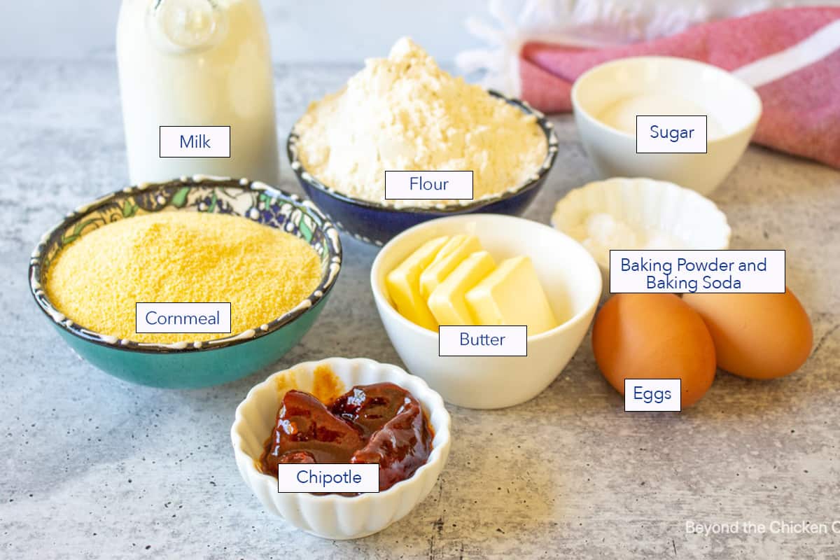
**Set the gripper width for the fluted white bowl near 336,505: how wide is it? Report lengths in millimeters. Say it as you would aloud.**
Seventy millimetres.

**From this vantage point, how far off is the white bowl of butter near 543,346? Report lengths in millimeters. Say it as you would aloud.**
Four hundred eighty-seven millimetres.

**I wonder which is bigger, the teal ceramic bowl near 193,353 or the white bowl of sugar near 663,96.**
The teal ceramic bowl.

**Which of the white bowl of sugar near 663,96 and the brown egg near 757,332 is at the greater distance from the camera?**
The white bowl of sugar.

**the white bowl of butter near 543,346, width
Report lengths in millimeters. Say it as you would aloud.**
Eighty millimetres.

